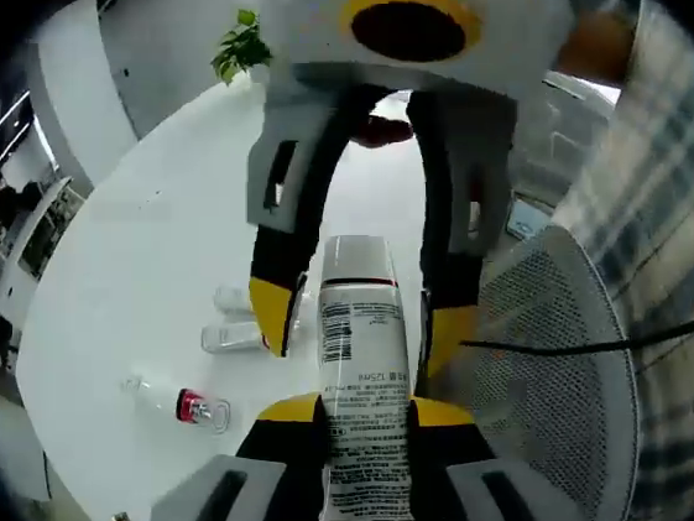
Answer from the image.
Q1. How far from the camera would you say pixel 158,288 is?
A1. approximately 32.7 centimeters

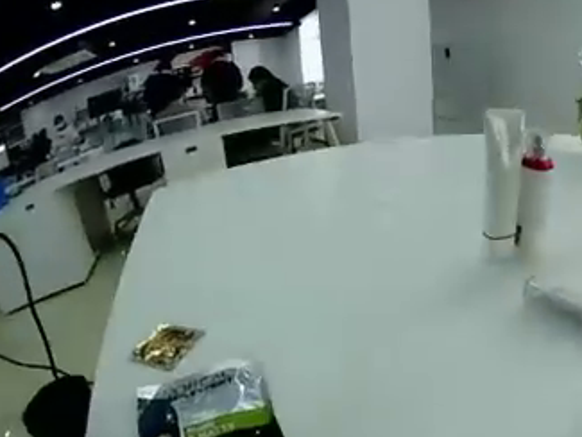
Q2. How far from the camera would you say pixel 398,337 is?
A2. approximately 30.7 centimeters

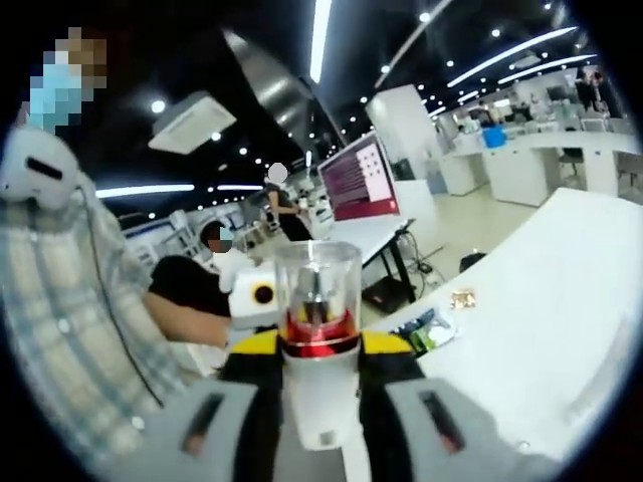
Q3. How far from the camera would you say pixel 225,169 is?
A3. approximately 469.5 centimeters

